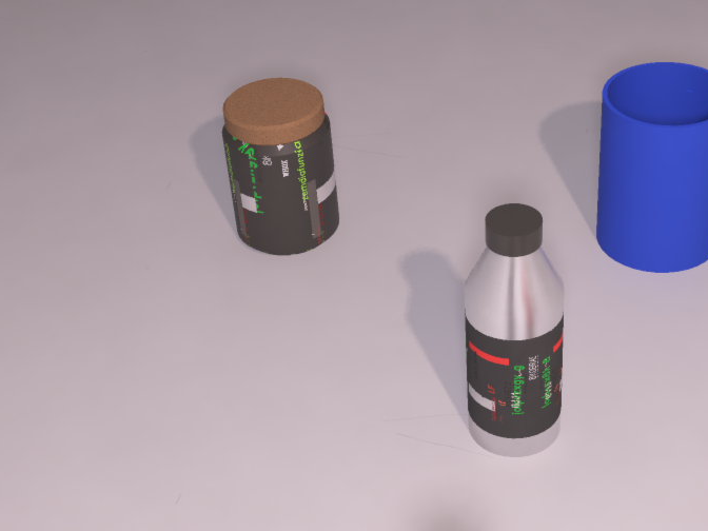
* **the mug at pixel column 663, row 165 depth estimate (metres):** 0.84
* **the jar at pixel column 280, row 165 depth estimate (metres):** 0.88
* **the bottle at pixel column 514, row 337 depth estimate (metres):** 0.71
* **the spot at column 570, row 332 depth estimate (metres):** 0.85
* **the spot at column 472, row 307 depth estimate (metres):** 0.71
